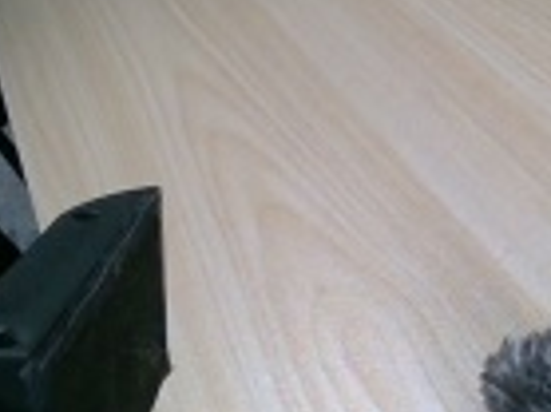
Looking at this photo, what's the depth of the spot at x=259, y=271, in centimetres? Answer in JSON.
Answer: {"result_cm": 22.3}
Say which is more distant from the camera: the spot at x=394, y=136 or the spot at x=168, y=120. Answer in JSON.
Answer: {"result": "spot at x=168, y=120"}
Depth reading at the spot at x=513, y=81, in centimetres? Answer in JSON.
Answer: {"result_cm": 20.8}
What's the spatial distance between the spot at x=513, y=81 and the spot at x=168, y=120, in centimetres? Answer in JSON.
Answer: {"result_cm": 12.3}
